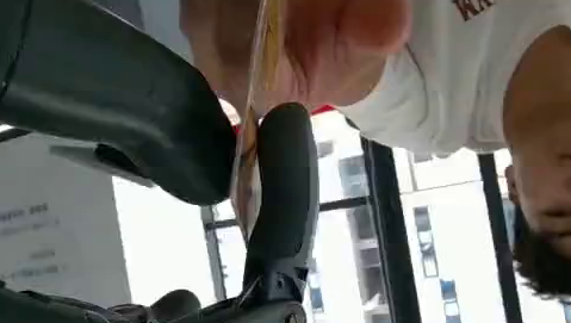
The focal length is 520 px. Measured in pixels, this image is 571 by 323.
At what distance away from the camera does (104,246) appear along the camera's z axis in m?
3.09

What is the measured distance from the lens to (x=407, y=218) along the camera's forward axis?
363.9 centimetres

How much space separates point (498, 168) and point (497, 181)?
8.5cm

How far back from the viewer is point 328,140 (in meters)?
3.90

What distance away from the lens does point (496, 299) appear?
3.40 meters

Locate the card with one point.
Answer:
(260, 75)

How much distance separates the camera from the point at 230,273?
13.309ft

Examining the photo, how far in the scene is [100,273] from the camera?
3.09m

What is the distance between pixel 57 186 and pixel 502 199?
9.432 feet

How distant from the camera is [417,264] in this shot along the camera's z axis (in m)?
3.60

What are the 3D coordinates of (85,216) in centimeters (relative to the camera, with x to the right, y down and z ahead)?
(-125.9, 34.4, 315.0)

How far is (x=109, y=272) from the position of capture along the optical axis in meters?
3.07

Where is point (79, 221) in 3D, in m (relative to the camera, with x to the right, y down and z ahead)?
(-1.305, 0.376, 3.166)
